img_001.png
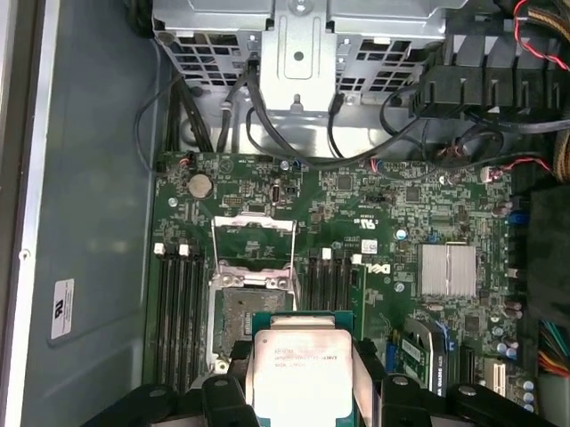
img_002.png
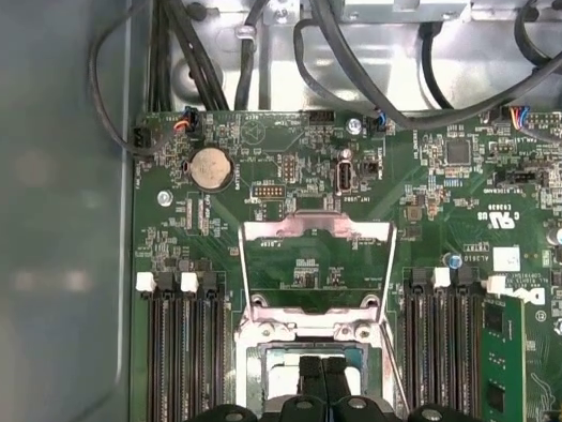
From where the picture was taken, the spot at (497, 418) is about 18.1 cm away.
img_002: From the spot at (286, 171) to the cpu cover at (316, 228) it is 3.3 cm.
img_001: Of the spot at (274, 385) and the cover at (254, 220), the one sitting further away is the cover at (254, 220).
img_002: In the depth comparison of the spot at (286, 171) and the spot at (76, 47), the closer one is the spot at (76, 47).
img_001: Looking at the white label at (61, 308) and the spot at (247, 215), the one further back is the spot at (247, 215).
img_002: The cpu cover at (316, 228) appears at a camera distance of 20.3 cm.
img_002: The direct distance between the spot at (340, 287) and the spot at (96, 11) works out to 16.6 cm.
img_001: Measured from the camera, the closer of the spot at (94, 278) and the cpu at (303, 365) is the cpu at (303, 365).
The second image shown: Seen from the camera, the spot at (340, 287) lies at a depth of 20.7 cm.
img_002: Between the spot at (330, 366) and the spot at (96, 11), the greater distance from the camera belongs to the spot at (96, 11).
